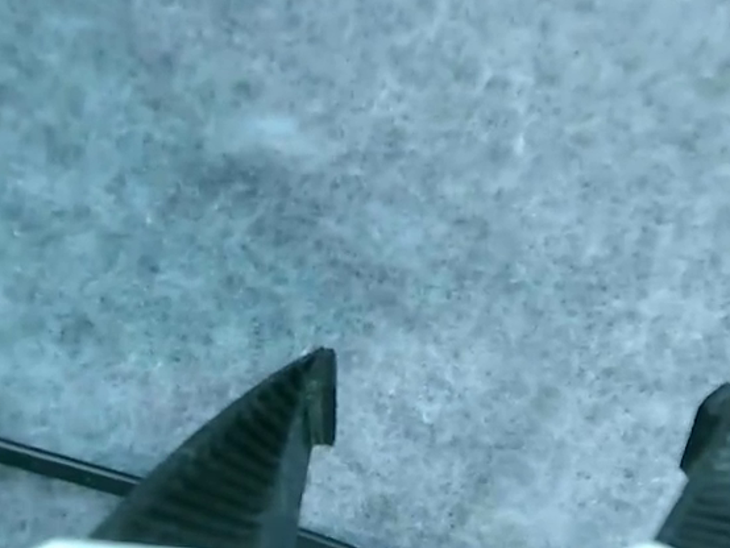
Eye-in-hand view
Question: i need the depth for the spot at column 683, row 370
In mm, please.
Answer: ~136 mm

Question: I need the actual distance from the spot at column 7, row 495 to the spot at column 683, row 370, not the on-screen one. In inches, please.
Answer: ~6.1 in

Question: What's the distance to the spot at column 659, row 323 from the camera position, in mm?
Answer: ~135 mm

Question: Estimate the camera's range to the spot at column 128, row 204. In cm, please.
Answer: ~12.7 cm

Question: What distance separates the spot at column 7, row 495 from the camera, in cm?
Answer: ~13.4 cm

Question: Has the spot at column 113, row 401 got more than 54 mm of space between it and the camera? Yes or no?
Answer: yes

